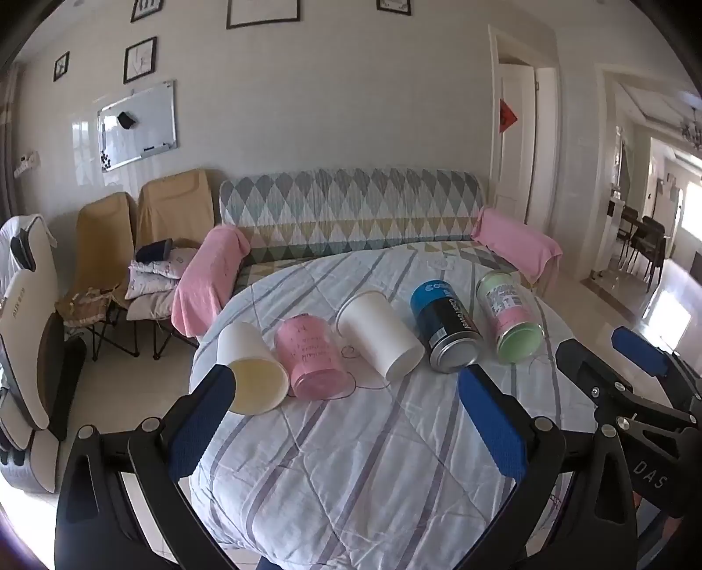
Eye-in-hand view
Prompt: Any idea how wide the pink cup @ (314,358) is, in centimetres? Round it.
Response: 5 cm.

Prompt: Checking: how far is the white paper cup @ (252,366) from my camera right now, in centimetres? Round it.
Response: 22 cm.

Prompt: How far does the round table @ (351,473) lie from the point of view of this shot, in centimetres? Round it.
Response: 18 cm.

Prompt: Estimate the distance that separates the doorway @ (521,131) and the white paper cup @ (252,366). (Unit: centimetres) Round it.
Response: 291 cm.

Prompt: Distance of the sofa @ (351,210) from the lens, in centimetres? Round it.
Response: 135 cm.

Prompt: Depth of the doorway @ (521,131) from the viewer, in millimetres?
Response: 1867 mm.

